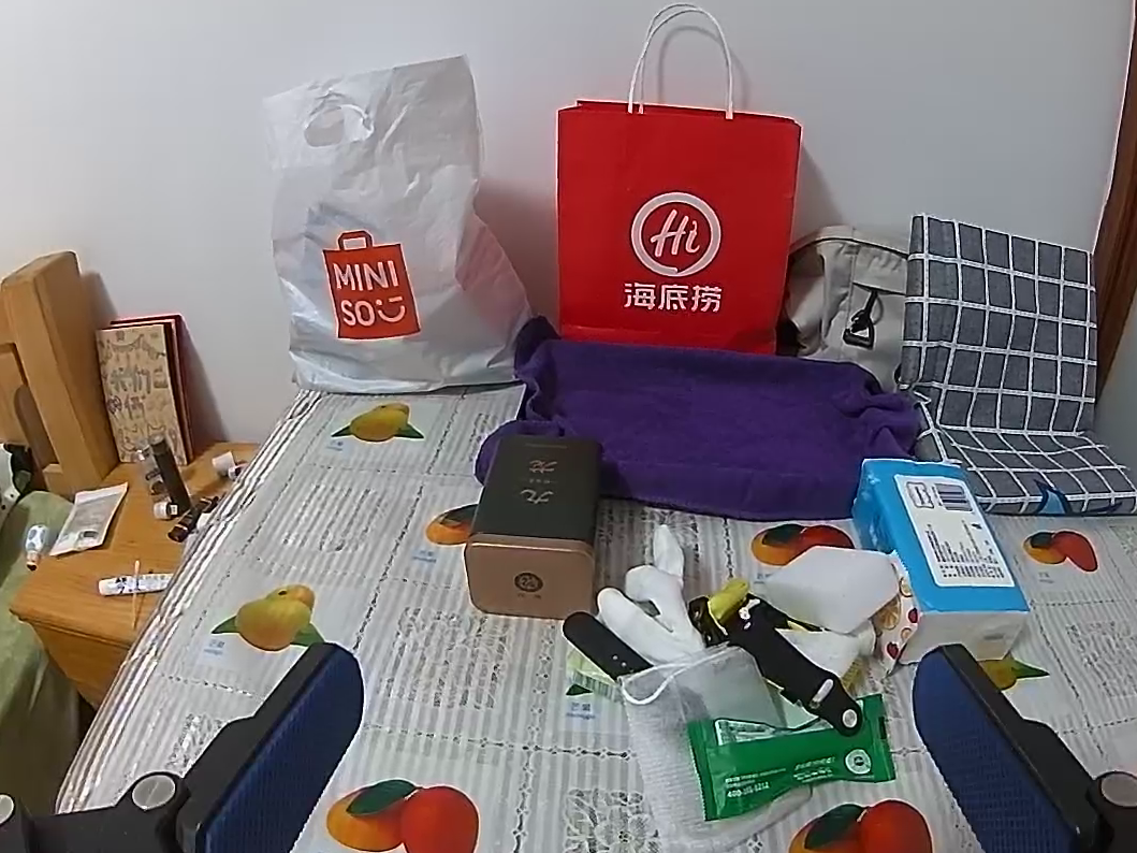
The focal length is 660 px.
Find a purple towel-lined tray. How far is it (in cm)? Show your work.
Position in the image: (714, 428)
Endpoints: (519, 404), (916, 458)
Apparent size = √((916 - 519)² + (458 - 404)²) = 401 px
Physical size ≈ 34.9 cm
Depth = focal length × physical size / apparent size = 660 × 34.9 / 401 = 57.4 cm
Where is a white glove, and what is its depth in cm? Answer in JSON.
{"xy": [651, 591], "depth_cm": 38.9}
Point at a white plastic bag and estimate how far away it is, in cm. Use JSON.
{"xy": [382, 250], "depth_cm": 51.6}
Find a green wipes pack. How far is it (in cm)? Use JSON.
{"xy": [789, 763], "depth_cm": 32.5}
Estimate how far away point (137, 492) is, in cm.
73.3
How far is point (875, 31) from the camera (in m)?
0.589
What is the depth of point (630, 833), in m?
0.307
